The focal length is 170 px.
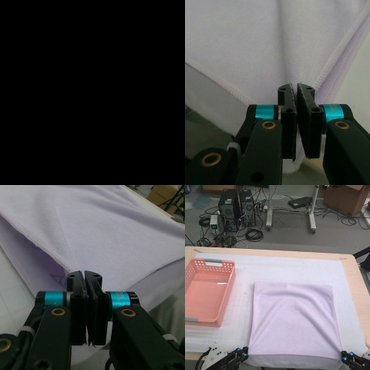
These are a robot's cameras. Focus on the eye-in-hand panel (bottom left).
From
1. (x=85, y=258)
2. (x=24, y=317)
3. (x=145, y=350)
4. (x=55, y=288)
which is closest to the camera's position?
(x=145, y=350)

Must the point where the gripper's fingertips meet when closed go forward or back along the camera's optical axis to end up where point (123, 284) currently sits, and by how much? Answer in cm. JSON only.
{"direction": "forward", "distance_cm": 6.4}

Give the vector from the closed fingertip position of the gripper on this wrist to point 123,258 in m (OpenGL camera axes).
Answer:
(0.045, 0.031, -0.100)

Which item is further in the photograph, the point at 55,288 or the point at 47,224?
the point at 47,224

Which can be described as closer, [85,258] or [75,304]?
[75,304]

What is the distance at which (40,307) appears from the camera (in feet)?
0.25

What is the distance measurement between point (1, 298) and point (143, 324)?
11.5cm

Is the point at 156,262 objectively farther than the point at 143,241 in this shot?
No

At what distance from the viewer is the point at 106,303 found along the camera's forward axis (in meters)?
0.08

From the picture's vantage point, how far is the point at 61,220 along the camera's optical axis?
8.84 inches

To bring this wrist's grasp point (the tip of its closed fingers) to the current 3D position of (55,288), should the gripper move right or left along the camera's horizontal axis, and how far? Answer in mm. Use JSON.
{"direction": "left", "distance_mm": 26}

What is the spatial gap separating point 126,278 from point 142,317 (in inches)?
4.63

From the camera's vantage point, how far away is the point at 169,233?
336mm

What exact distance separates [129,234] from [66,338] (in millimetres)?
236

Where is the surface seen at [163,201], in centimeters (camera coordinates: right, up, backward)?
(104.4, 114.7, -270.5)

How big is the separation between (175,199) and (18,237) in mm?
2905

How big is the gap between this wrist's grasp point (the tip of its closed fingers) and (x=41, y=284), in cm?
5.4

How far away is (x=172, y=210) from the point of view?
280.5 centimetres

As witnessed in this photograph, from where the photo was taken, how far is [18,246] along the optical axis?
0.569 ft

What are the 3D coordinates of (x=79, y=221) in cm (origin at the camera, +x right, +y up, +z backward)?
(-1.9, 8.0, -23.9)

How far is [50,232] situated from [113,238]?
0.307ft

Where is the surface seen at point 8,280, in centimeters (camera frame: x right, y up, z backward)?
(-7.8, -0.3, -14.6)

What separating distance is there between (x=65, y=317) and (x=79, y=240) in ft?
0.51

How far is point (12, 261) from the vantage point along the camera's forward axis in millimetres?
160

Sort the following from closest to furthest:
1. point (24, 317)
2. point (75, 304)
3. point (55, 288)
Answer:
point (75, 304) → point (24, 317) → point (55, 288)

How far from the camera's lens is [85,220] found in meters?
0.25

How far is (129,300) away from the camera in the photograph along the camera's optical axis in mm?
84
